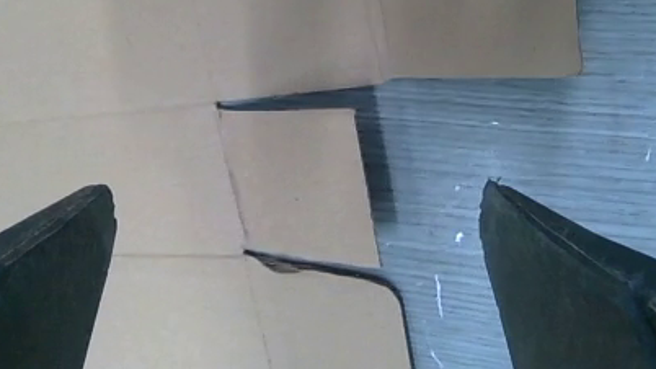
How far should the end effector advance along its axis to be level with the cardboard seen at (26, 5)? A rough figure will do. That'd be 0.11 meters.
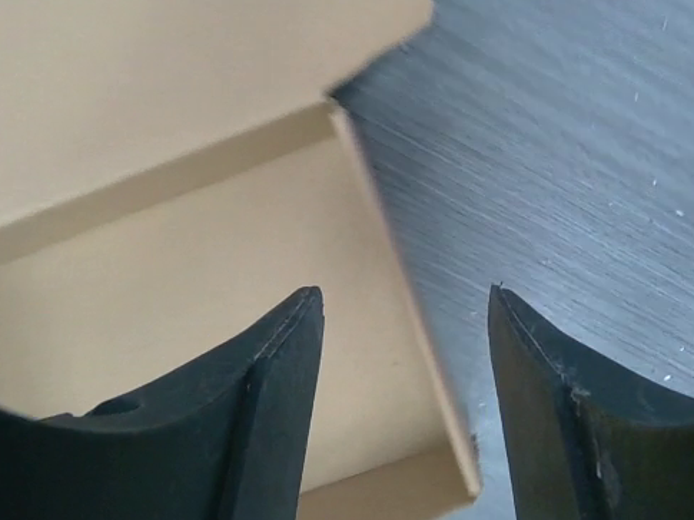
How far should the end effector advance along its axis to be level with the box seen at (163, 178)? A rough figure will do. That'd be 0.11 meters.
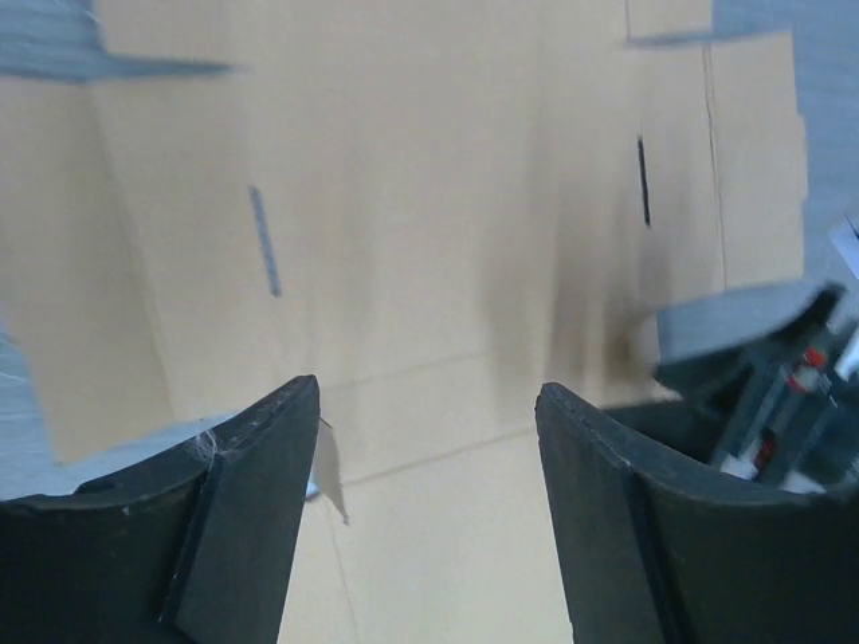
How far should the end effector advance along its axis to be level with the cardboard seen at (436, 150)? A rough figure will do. That'd be 0.20 meters.
